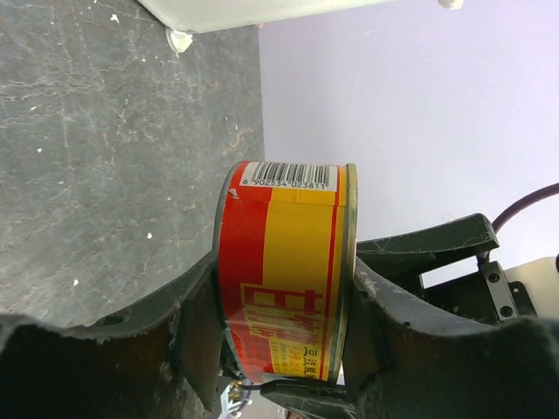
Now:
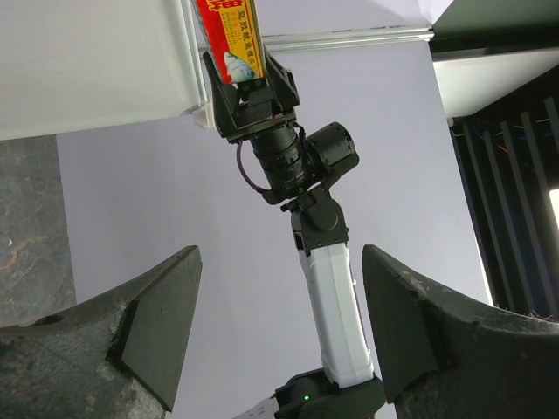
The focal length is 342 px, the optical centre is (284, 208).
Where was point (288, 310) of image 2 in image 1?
hidden
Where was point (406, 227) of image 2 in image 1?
out of view
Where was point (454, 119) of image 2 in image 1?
out of view
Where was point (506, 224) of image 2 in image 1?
out of view
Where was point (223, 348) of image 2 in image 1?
hidden
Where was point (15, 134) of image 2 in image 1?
[283, 15]
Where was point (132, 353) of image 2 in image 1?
on the gripper
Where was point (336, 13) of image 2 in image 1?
out of view
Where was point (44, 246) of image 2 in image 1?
[251, 137]
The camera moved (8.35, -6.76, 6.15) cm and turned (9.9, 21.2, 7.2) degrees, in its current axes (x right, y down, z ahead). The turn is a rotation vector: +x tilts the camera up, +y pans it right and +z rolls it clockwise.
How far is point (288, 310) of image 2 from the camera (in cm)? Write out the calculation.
Match in image 1: hidden, so can't triangulate
Estimated depth ≈ 75.1 cm
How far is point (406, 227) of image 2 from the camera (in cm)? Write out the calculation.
Match in image 1: out of view, so can't triangulate
Estimated depth ≈ 82.2 cm
